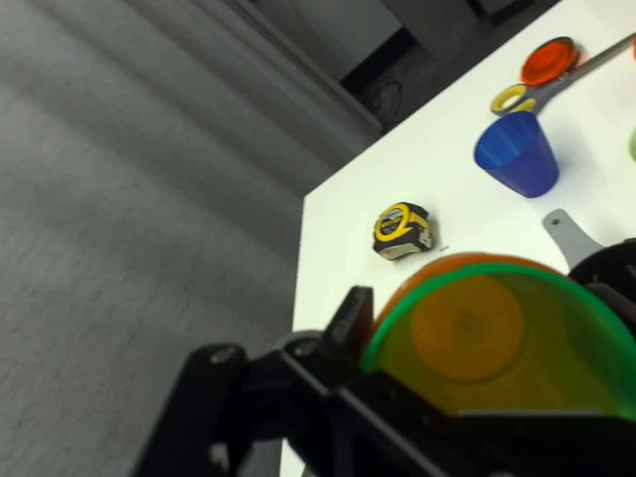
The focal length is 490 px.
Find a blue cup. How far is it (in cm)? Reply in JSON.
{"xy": [519, 159], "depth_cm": 51.2}
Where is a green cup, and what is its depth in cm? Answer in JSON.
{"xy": [622, 371], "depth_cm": 14.0}
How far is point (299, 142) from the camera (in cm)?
190.2
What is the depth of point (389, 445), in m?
0.081
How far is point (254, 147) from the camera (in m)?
1.685
